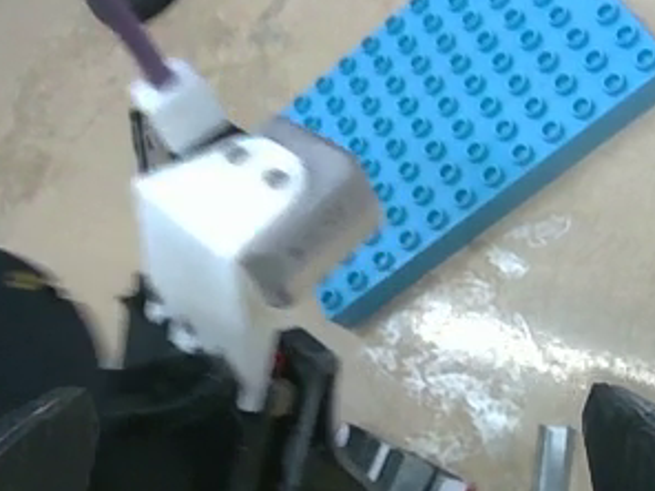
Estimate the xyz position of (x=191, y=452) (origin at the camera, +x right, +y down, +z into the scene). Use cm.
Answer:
(-3.9, 5.9, 24.6)

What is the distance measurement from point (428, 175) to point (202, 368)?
0.642 feet

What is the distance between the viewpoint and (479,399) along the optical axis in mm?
378

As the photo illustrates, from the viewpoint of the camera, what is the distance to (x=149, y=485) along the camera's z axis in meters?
0.238

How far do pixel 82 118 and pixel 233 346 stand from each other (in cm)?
42.8

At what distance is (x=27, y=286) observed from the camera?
173 millimetres

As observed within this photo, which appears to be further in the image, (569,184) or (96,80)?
(96,80)

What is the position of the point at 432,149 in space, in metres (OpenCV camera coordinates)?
(0.050, -0.045, 0.414)

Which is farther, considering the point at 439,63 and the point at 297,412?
the point at 439,63

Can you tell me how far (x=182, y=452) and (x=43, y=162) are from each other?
43.6 centimetres

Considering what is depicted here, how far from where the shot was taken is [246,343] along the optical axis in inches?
9.15

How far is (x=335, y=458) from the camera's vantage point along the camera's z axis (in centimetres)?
29.2

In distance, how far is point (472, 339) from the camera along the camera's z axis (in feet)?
1.278

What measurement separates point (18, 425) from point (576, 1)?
344mm

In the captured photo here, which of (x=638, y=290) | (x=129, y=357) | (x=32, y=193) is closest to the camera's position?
(x=129, y=357)

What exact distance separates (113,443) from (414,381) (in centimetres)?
19.4

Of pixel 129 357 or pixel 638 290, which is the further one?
pixel 638 290

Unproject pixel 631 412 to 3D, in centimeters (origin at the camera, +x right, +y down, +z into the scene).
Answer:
(4.4, 2.4, 12.4)

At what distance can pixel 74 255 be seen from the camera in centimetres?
57.6

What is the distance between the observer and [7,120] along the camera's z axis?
680 millimetres

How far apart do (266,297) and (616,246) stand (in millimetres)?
198

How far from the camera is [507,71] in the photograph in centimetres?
40.6

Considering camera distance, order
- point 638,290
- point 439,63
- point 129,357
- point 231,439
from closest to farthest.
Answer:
1. point 231,439
2. point 129,357
3. point 638,290
4. point 439,63
